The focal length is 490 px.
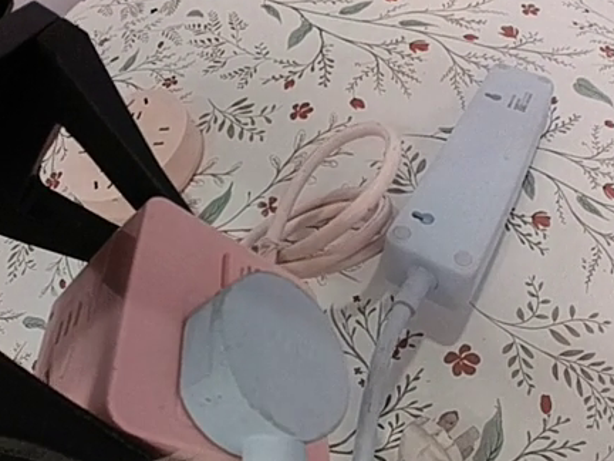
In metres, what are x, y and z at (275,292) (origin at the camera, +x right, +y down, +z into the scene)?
(-0.007, 0.013, 0.099)

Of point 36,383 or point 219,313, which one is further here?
point 219,313

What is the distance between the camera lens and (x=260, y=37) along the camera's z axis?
386 millimetres

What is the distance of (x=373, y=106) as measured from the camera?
1.051 ft

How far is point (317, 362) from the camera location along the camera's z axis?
3.74 inches

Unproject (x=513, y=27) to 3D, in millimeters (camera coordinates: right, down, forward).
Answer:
(162, -159, 335)

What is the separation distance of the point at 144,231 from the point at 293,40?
314mm

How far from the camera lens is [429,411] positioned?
8.53 inches

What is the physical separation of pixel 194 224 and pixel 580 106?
0.936ft

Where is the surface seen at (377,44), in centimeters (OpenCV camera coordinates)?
(5.5, -14.2, 35.1)

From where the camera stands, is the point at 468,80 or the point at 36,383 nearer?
the point at 36,383

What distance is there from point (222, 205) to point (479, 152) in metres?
0.16

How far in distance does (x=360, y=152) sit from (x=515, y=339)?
0.15 meters

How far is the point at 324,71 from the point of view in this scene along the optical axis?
34.7cm

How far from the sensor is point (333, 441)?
0.22 metres

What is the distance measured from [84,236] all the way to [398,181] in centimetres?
19.7

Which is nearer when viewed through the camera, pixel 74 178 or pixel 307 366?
pixel 307 366

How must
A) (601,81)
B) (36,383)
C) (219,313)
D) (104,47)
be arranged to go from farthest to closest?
(104,47) > (601,81) > (219,313) > (36,383)

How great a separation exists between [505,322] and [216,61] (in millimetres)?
297

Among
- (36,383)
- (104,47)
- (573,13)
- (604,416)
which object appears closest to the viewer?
(36,383)

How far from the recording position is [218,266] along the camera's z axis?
115mm

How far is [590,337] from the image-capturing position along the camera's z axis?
0.21 metres

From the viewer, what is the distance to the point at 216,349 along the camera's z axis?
0.275 feet
